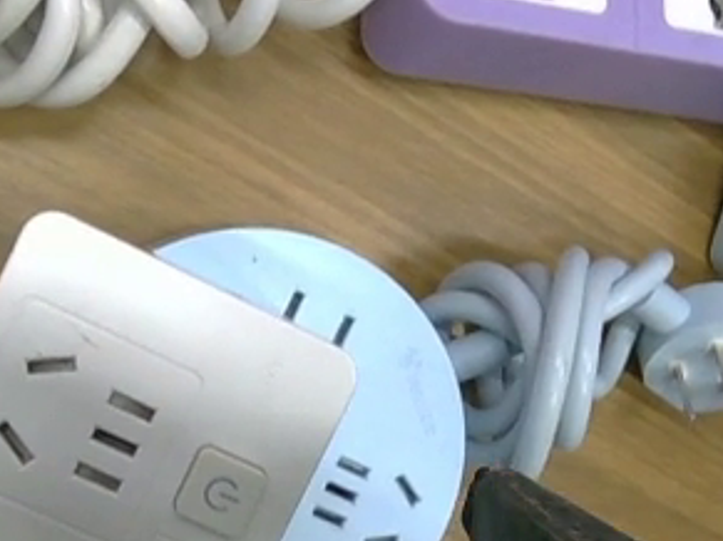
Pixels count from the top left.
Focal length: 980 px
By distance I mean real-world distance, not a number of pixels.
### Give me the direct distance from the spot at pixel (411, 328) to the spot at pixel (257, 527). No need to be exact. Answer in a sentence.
They're about 8 cm apart.

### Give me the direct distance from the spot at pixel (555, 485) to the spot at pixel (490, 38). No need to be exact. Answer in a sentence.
They're about 13 cm apart.

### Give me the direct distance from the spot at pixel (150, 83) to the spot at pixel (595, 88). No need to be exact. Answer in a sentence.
They're about 11 cm apart.

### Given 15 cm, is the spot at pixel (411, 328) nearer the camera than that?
no

